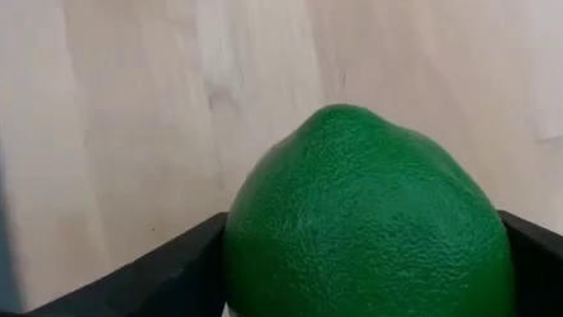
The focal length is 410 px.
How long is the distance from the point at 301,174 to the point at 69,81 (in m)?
0.12

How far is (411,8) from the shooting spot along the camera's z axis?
0.17 meters

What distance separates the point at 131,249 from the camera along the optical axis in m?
0.16

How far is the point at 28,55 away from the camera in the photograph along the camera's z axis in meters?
0.16

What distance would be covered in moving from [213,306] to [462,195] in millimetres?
57

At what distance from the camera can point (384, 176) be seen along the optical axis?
78 millimetres

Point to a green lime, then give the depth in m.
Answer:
[369, 242], 0.074 m

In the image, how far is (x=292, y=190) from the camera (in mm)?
82

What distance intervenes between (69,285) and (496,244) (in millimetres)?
143

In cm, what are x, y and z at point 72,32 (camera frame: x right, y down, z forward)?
(-7.8, -4.8, 16.1)

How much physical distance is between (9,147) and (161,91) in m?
0.06

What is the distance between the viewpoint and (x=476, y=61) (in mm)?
175

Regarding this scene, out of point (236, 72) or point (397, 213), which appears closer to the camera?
point (397, 213)

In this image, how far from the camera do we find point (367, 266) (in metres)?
0.07

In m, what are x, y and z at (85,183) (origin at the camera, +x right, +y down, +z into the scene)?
(-0.071, 0.009, 0.157)

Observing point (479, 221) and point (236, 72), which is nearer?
point (479, 221)

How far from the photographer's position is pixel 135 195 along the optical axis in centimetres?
15.8
